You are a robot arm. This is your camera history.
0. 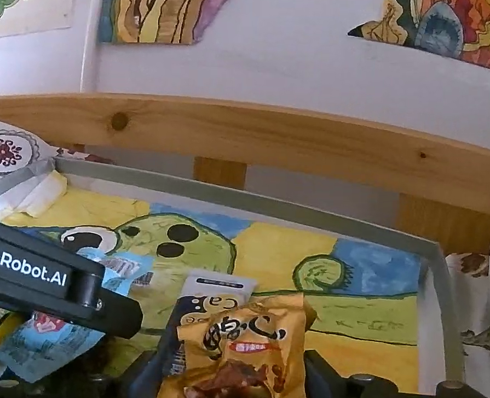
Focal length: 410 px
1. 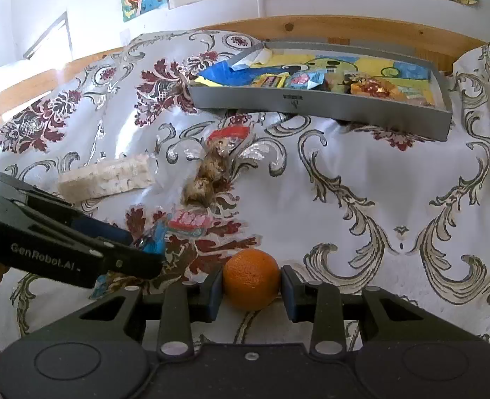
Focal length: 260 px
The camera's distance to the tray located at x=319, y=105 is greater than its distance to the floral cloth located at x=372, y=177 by six centimetres.
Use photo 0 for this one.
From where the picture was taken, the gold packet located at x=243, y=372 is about thirteen centimetres away.
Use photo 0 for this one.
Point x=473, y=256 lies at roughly twenty-nine centimetres from the camera.
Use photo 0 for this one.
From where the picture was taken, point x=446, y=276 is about twenty-three centimetres away.
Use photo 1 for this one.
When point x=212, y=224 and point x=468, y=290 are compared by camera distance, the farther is point x=212, y=224.
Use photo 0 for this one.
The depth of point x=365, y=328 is twenty-three centimetres.
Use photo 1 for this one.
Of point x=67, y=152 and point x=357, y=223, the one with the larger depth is point x=67, y=152.
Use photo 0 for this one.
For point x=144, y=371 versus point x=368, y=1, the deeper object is point x=368, y=1.
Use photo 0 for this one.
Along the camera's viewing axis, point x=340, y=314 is twenty-four centimetres out.
